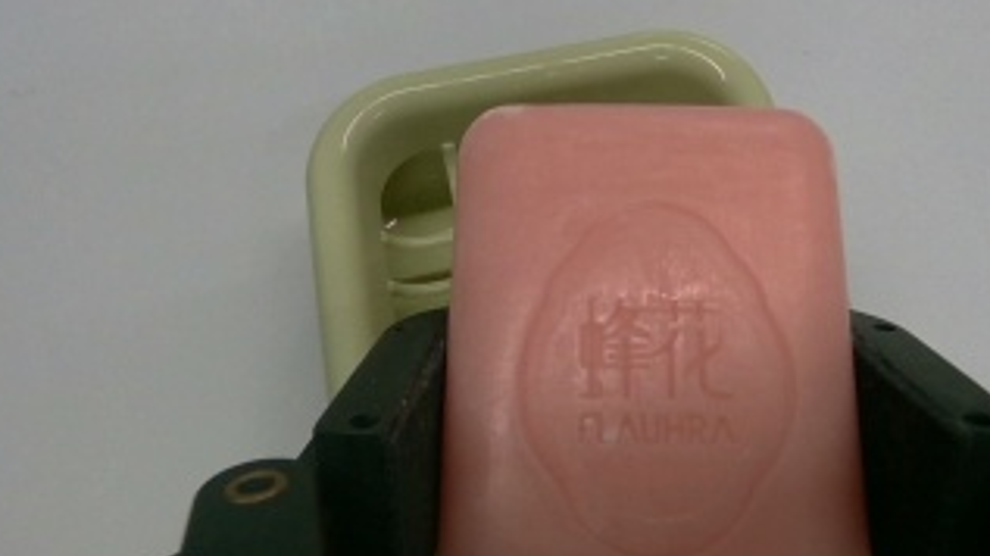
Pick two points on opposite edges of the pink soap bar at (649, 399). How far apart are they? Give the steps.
Physical span ≈ 4.6 cm
Edge pixels: (448, 399), (854, 399)
Span in the image = 854 - 448 = 406 px
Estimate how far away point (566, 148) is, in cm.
8.1
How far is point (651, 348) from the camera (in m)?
0.07
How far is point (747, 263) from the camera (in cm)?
7.6
